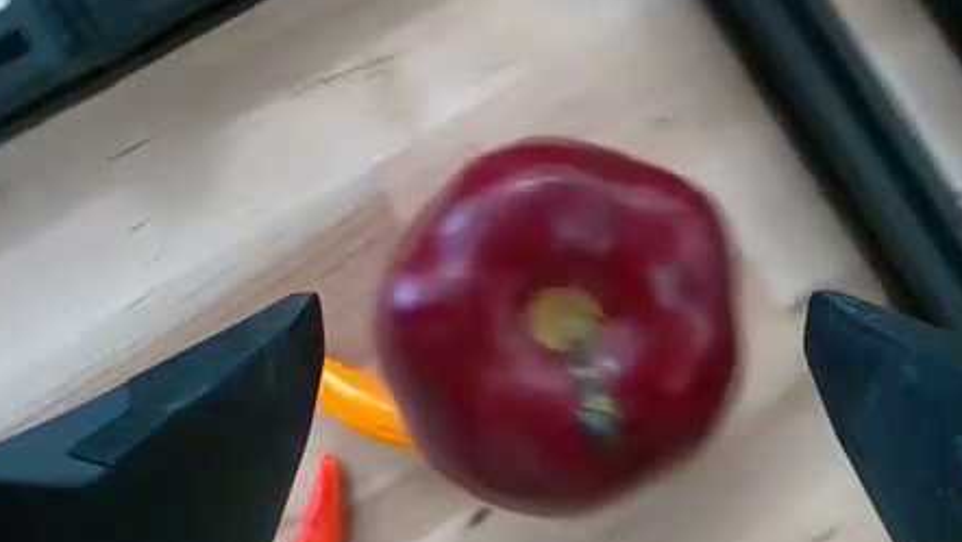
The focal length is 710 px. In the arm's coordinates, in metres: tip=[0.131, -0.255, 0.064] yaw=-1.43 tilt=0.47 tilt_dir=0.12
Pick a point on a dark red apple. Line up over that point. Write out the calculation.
Dark red apple: pixel (560, 321)
Going straight down, the gripper lands at: (581, 322)
Offset right in the image: about -0.004 m
Offset up in the image: about 0.000 m
Image right, in the arm's axes = (cos(yaw), sin(yaw)) = (cos(-1.43), sin(-1.43)) = (0.140, -0.990)
Image up, in the arm's axes = (-sin(yaw), cos(yaw)) = (0.990, 0.140)
Move = offset right * image right + offset up * image up = -0.004 * (0.140, -0.990) + 0.000 * (0.990, 0.140) = (-0.001, 0.004) m
Target = tip + move = (0.131, -0.255) + (-0.001, 0.004) = (0.130, -0.251) m
Distance to move = sqrt((-0.001)^2 + 0.004^2) = 0.004 m
Lined up before the move (within 0.02 m)? 0.004 < 0.02, so yes
